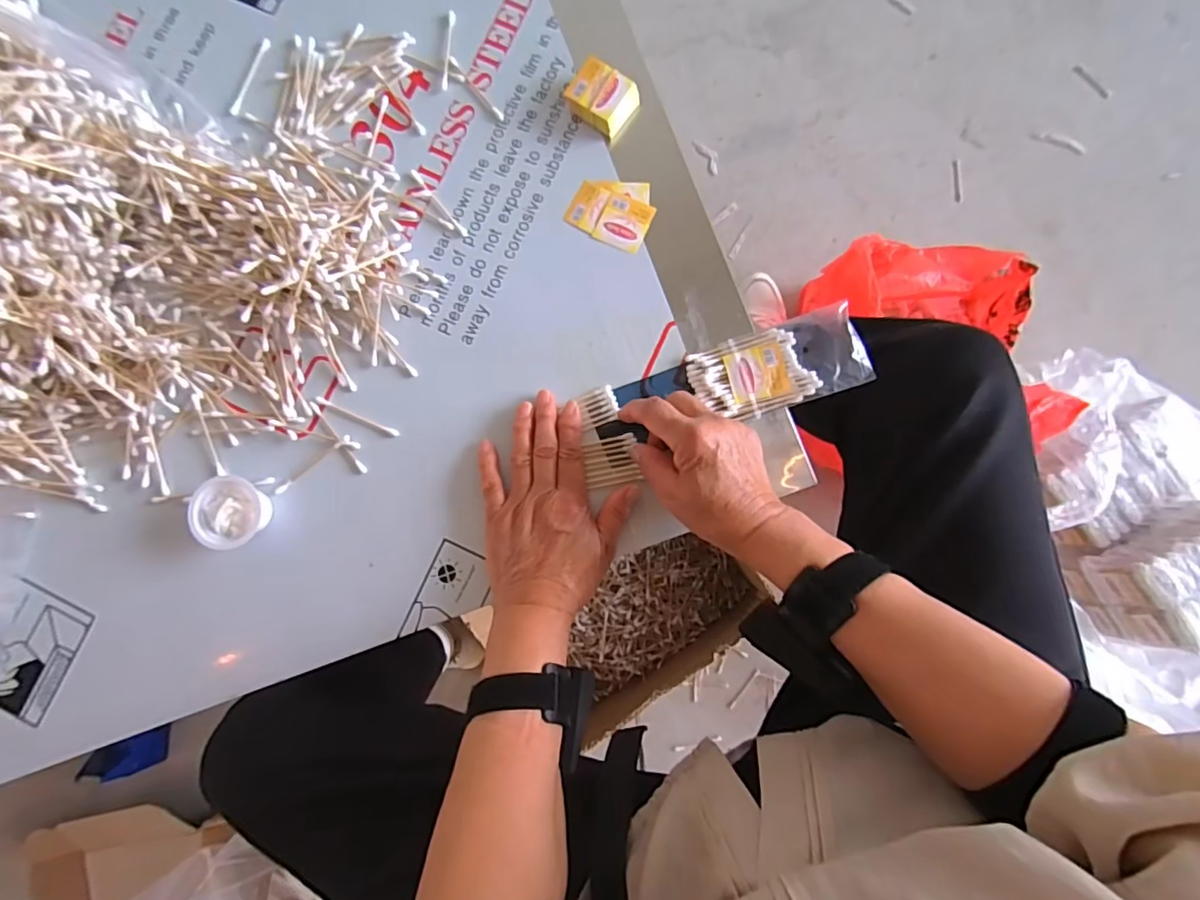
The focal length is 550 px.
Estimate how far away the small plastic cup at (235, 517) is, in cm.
42.7
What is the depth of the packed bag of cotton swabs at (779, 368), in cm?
43.0
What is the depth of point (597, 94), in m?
0.443
